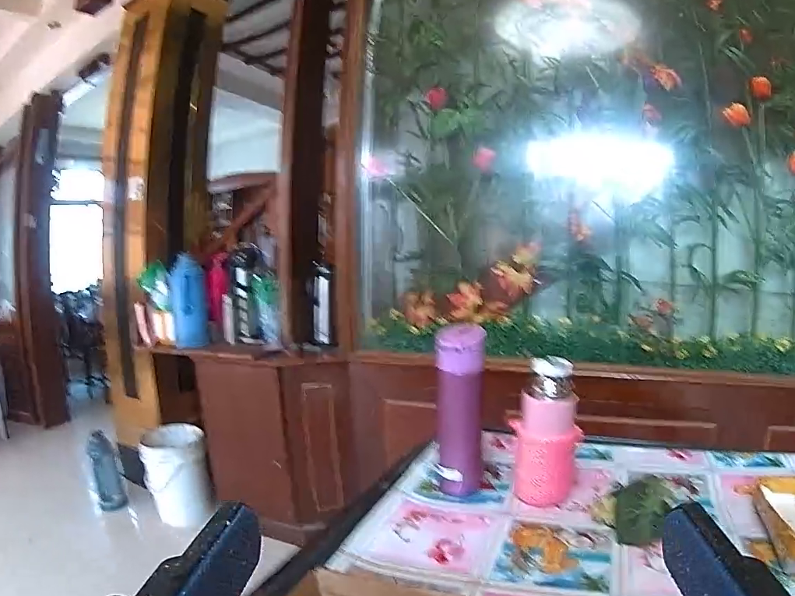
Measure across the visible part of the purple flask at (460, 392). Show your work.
Actual span ≈ 22.9 cm
Opposite edges: (460, 325), (460, 495)
Span in the image = 495 − 325 = 170 px
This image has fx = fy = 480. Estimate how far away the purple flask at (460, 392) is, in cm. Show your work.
Distance from the camera = focal length × actual span / span in the image = 480 × 22.9 / 170 = 64.7 cm
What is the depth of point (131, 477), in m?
2.022
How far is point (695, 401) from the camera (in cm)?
135.2
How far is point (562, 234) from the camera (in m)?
1.444
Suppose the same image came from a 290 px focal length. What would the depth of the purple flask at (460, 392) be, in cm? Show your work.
Distance from the camera = focal length × actual span / span in the image = 290 × 22.9 / 170 = 39.1 cm
